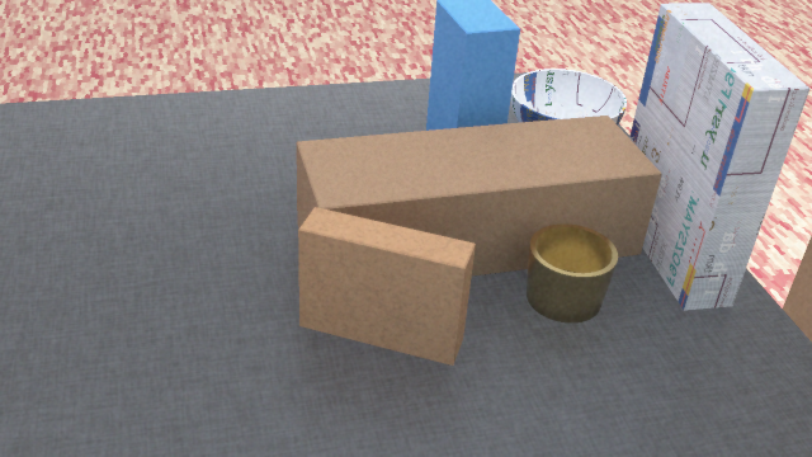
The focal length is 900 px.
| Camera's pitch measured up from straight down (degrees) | 54 deg |
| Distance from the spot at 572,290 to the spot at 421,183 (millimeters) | 104 mm |
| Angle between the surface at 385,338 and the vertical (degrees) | 0 deg |
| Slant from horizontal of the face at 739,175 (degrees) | 90 deg |
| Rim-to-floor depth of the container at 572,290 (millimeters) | 31 mm |
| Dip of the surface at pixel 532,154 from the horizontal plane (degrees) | 0 deg |
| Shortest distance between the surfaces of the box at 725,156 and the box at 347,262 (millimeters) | 137 mm |
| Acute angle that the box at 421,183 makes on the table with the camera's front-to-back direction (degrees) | 72 deg |
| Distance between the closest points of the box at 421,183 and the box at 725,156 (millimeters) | 4 mm |
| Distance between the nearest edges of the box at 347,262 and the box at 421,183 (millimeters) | 6 mm |
